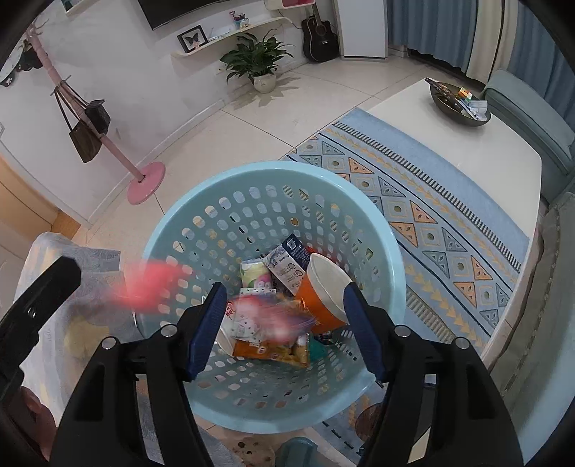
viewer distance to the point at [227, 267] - 340 mm
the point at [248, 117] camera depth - 1396 mm
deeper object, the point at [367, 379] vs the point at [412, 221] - the point at [412, 221]
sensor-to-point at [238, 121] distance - 1402 mm
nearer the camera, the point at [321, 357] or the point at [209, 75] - the point at [321, 357]
